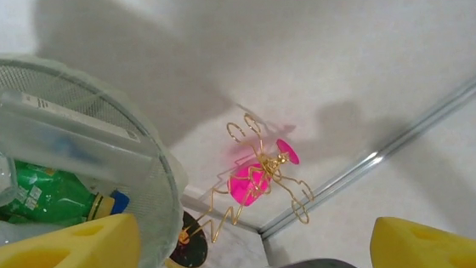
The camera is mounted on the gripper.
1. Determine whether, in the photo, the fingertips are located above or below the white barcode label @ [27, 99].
below
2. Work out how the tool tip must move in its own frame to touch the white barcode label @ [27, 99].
22.6 cm to the left, 6.2 cm down, 22.4 cm forward
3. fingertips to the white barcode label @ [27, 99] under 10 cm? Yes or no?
no
